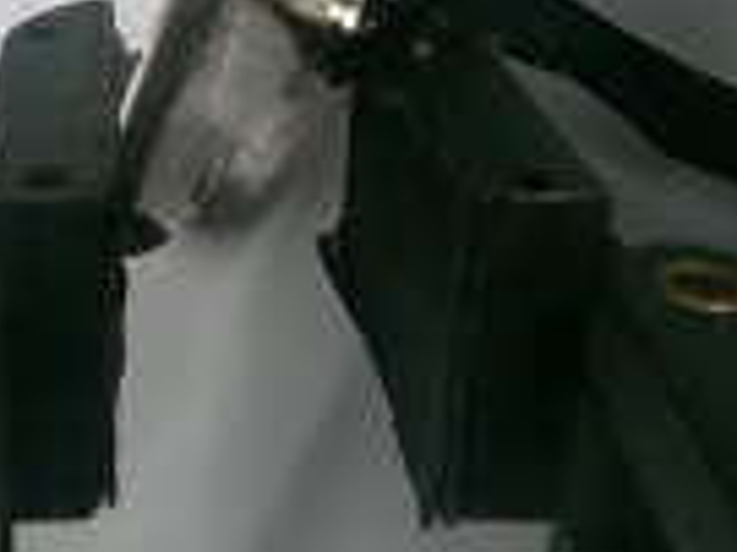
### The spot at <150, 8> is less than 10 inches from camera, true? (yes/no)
yes

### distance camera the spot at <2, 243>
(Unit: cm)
Close to 8.0 centimeters.

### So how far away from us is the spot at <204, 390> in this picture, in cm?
It's about 14.4 centimeters away.

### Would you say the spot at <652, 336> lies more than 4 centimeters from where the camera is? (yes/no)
yes

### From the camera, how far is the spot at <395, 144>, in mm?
101 millimeters or so.

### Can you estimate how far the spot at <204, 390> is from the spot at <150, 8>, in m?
Close to 0.062 meters.

